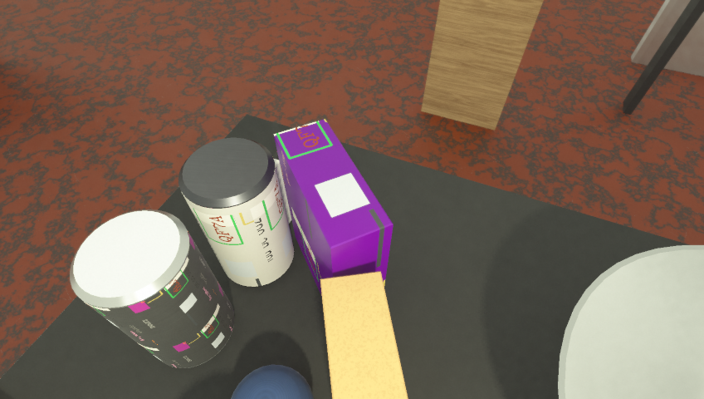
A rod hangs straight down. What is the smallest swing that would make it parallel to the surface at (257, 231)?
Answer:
Roughly 0°
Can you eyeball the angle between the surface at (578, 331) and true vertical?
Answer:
Roughly 32°
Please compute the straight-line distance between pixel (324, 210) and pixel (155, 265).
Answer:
Roughly 10.0 cm
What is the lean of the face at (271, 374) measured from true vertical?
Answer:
Roughly 51°
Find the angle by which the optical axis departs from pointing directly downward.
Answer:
Roughly 39°
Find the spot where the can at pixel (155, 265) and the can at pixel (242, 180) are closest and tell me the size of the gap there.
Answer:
Roughly 1.4 cm
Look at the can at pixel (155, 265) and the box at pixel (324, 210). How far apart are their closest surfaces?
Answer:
Roughly 7.2 cm
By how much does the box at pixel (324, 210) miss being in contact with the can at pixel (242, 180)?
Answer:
Roughly 0.5 cm
